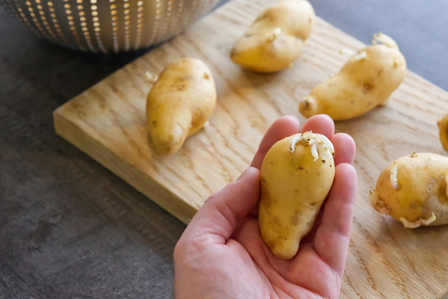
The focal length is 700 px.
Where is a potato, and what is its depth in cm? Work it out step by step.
Location: (293, 189)
Edge pixels: (275, 255), (309, 131)
Span in pixels = √((309 − 275)² + (255 − 131)²) = 129 px
True span ≈ 7.4 cm
Distance = focal length × true span ÷ span in pixels = 700 × 7.4 ÷ 129 = 40.2 cm
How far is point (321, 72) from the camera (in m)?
0.57
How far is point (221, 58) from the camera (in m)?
0.58
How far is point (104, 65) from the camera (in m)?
0.60
